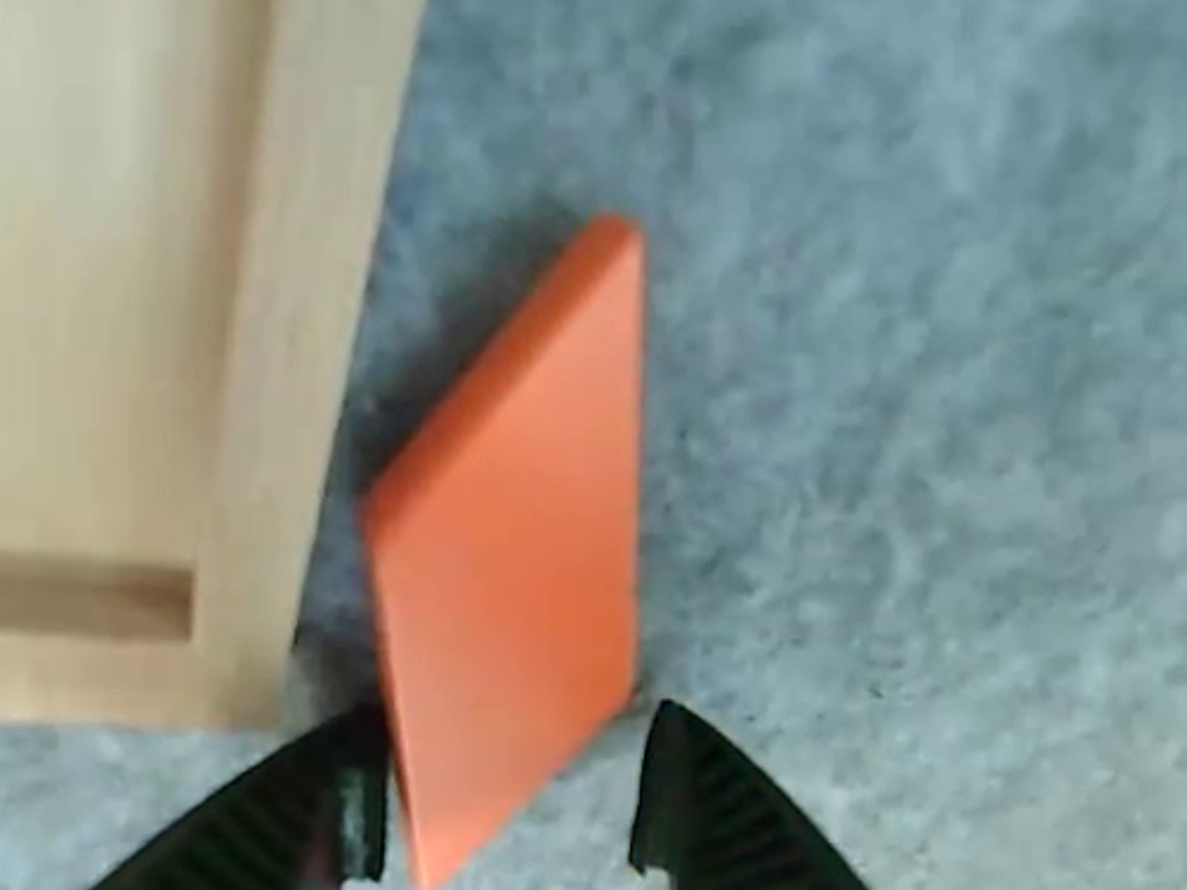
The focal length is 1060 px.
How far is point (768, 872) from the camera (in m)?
0.095
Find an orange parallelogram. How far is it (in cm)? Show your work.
Location: (515, 577)
Edges: (368, 548), (634, 555)
Size in the image = √((634 - 368)² + (555 - 548)²) = 266 px
True size ≈ 2.6 cm
Distance = focal length × true size / size in the image = 1060 × 2.6 / 266 = 10.4 cm
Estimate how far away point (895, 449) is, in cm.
11.6
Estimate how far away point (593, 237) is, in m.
0.091
